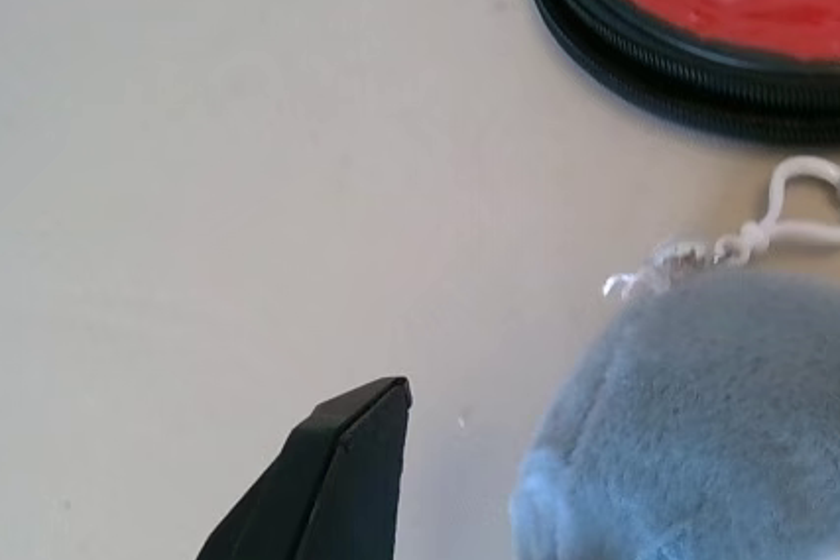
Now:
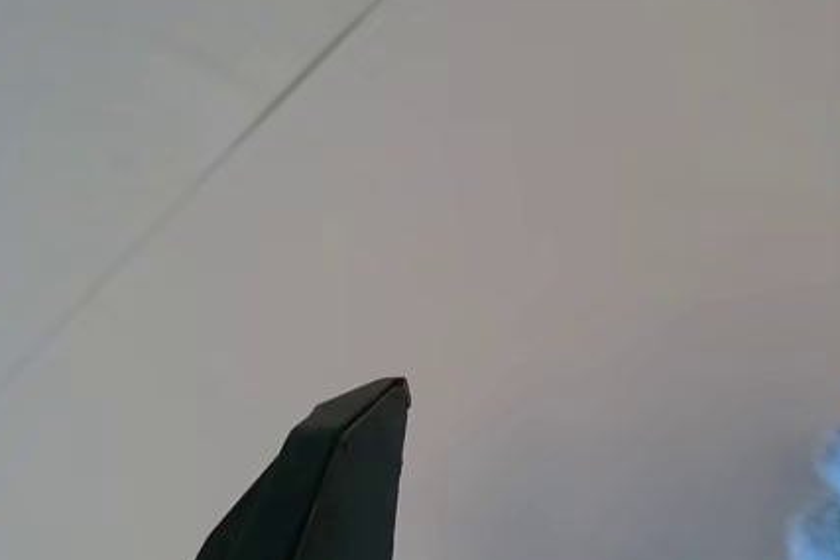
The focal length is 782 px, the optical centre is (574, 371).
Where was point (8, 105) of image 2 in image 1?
out of view
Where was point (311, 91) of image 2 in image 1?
out of view
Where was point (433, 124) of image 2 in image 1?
out of view
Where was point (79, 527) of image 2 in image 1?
out of view
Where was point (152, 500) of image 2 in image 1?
out of view
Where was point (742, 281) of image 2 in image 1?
[197, 77]
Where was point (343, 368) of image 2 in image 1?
out of view
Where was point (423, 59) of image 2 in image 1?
out of view
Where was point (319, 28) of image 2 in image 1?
out of view
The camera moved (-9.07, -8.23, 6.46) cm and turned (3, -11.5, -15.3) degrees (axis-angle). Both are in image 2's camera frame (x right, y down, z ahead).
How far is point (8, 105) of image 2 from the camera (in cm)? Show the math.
Match in image 1: out of view, so can't triangulate
Depth: about 36.6 cm
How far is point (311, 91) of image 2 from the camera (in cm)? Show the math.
Match in image 1: out of view, so can't triangulate
Depth: about 30.8 cm
